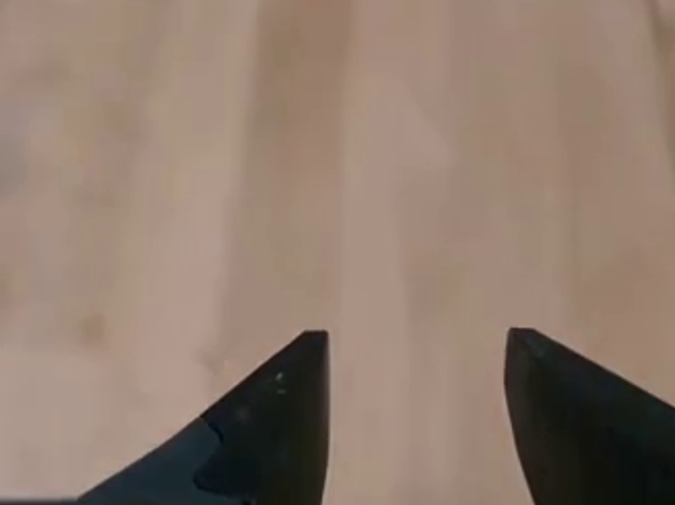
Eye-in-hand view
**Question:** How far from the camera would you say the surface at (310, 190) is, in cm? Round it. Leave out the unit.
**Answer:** 29

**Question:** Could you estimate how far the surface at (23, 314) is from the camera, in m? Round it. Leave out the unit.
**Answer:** 0.28

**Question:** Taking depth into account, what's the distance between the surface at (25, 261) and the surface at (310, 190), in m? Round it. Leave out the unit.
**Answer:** 0.13

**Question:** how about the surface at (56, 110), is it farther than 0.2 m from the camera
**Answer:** Yes.

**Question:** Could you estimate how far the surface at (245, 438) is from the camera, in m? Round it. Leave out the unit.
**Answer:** 0.07

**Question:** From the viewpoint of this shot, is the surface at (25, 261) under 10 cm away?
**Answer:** No.

